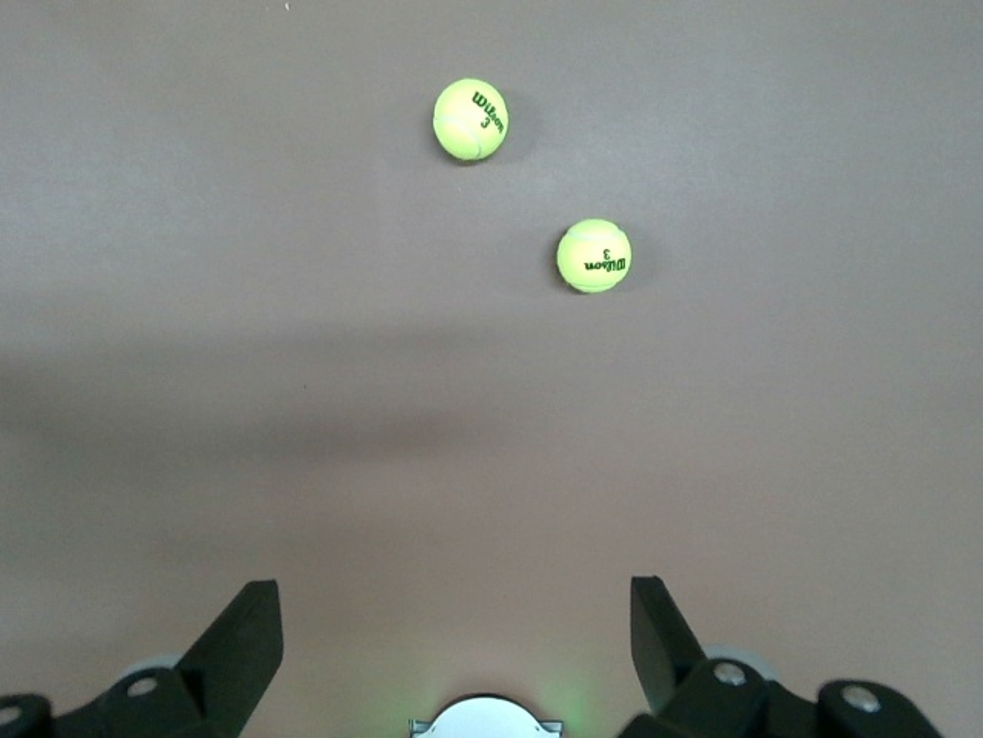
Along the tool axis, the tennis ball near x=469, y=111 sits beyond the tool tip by 37.8 centimetres.
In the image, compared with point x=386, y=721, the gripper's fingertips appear higher.
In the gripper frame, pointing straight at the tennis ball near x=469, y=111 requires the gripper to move up.
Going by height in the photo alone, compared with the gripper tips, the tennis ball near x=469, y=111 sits higher.
